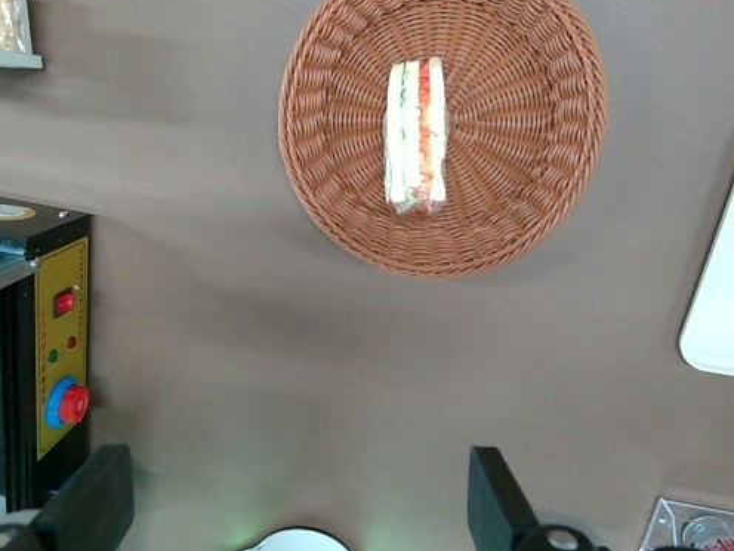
Measured side to side, is the sandwich @ (416, 134) larger than 10 centimeters? Return JSON.
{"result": false}
From where this photo was taken, how far away is the sandwich @ (416, 134)? I need it in centimetres. Return JSON.
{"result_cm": 49.2}
